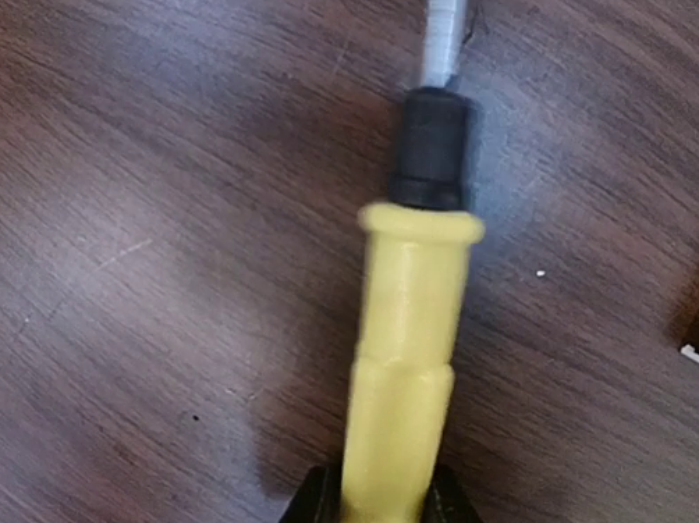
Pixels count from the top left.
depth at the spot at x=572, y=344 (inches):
3.4
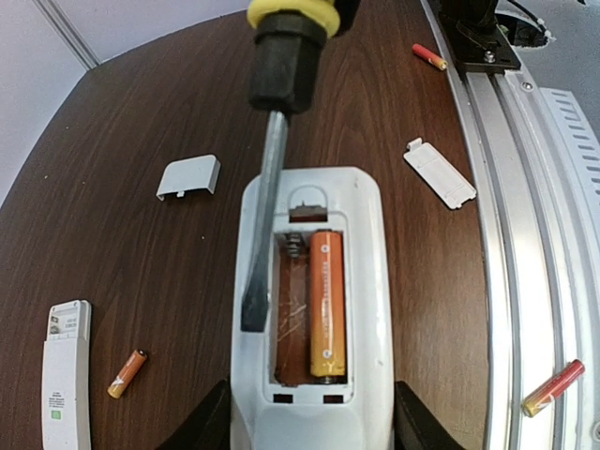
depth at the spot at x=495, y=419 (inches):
5.1
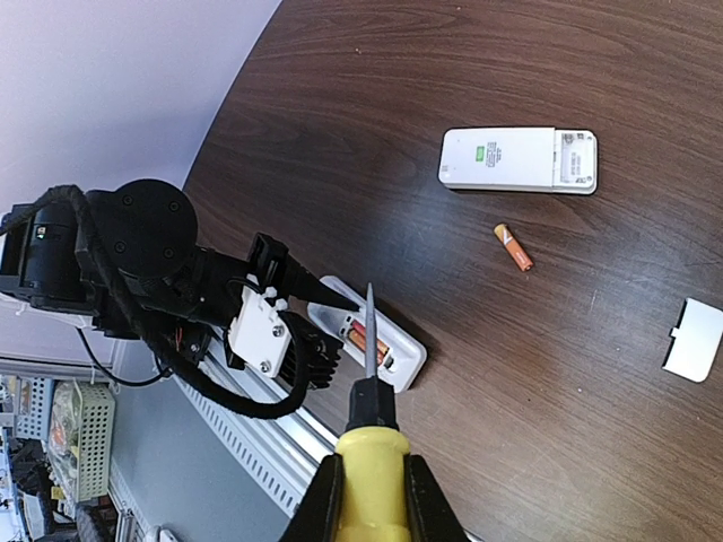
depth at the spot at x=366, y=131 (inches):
16.1
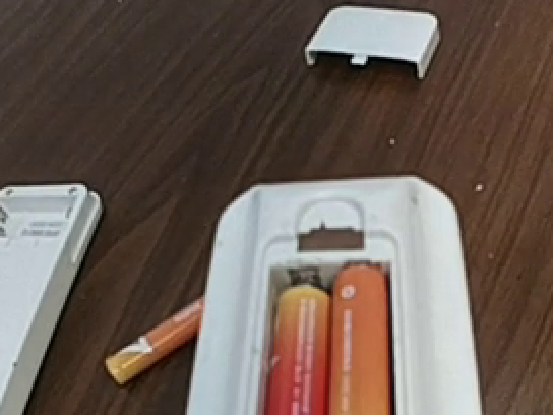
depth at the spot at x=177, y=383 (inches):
8.9
